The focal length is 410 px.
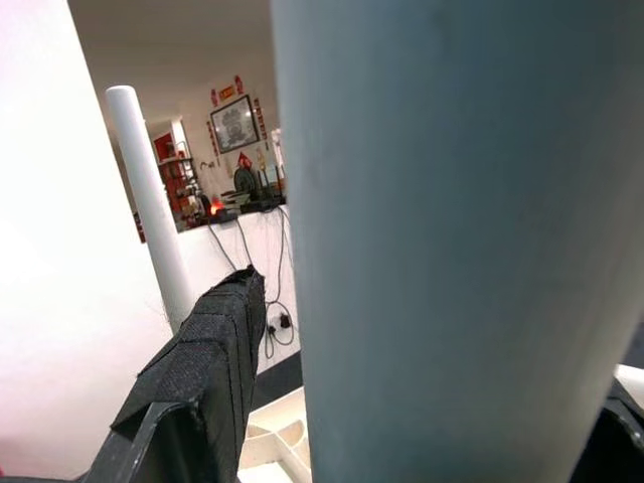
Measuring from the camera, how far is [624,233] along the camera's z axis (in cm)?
3.9

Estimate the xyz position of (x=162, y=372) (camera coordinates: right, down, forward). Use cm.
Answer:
(-2.6, 2.2, 6.5)

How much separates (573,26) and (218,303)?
2.83 inches

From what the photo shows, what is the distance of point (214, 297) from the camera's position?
8.5 centimetres

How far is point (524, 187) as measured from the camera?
36 mm

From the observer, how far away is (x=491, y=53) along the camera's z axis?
0.033 m

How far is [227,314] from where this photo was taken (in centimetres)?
7.9

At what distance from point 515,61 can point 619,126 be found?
11mm

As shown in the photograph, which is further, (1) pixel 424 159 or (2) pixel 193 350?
(2) pixel 193 350

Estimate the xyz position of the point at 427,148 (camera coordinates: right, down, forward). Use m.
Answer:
(0.009, -0.008, 0.036)

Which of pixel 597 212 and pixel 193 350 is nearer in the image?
pixel 597 212

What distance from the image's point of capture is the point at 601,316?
4.4 cm

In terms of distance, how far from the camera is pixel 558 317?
0.042 m

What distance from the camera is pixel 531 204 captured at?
1.44 inches

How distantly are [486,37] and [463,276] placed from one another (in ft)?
0.070

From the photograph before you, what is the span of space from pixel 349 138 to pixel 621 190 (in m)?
0.025

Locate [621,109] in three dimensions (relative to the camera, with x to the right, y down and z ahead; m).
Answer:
(0.025, -0.011, 0.034)

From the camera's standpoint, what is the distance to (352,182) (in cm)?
4.1

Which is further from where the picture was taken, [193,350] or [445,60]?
[193,350]
